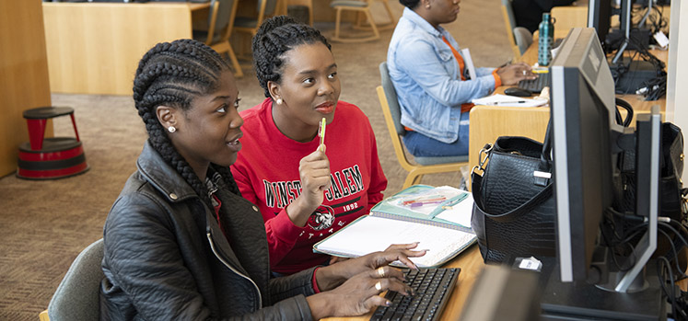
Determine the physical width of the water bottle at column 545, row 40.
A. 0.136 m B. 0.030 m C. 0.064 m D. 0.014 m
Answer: C
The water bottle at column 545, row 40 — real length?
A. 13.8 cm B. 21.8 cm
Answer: B
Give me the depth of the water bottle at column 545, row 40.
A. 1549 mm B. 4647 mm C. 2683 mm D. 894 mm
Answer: B
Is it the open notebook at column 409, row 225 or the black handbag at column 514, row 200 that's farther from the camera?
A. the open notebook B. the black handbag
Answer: A
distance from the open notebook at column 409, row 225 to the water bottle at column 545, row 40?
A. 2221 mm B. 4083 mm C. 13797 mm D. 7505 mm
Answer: A
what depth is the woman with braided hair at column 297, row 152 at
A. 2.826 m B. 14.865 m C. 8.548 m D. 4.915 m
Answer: A
